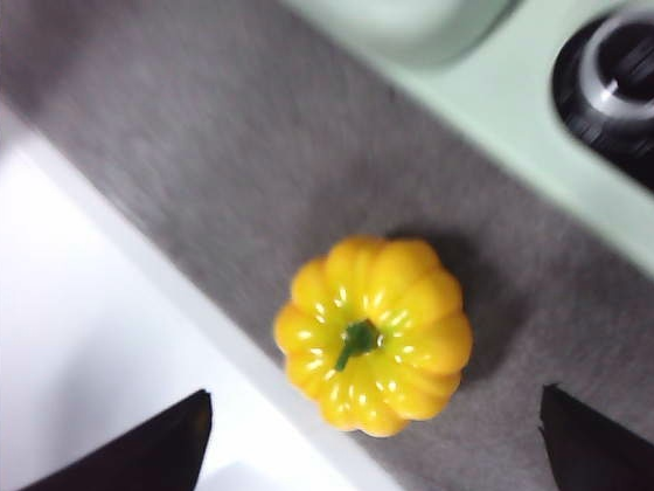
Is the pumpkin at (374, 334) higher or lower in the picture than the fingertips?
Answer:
In the picture, the pumpkin at (374, 334) appears higher than the fingertips.
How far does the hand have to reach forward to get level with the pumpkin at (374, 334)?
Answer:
0.074m more.
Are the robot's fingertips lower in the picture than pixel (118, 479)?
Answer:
No.
